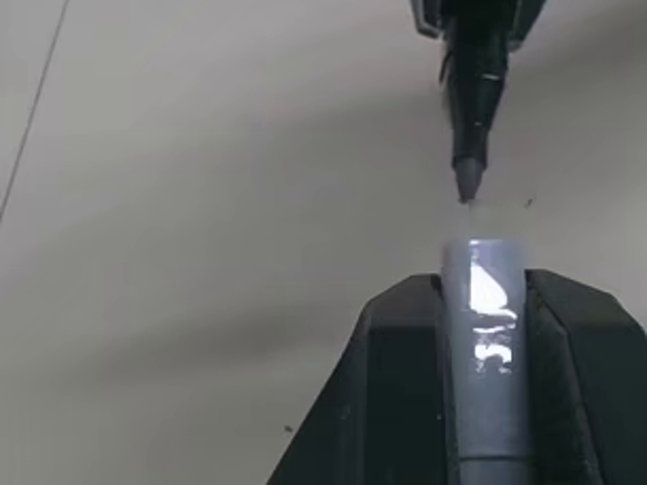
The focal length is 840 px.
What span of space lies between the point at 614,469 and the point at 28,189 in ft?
0.911

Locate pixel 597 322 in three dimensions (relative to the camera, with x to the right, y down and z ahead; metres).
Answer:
(0.025, 0.007, 0.076)

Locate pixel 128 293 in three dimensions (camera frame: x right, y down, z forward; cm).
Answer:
(-5.8, 1.5, 25.8)

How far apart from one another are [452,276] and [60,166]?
0.246 meters

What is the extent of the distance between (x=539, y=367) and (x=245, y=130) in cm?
22.0

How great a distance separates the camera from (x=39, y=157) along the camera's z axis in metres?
0.318

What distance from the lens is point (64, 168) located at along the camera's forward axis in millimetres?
309

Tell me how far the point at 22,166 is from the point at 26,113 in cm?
3.3

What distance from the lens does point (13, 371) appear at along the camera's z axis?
0.253 metres

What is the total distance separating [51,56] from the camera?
364 mm

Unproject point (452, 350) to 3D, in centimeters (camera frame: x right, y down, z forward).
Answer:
(1.4, 1.1, 8.7)

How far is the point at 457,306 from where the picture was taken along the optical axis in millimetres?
89

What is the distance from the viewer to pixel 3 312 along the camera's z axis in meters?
0.271

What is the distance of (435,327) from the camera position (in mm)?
79

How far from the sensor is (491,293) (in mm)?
90

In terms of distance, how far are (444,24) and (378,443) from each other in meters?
0.073

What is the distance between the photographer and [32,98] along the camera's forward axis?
34.7 cm
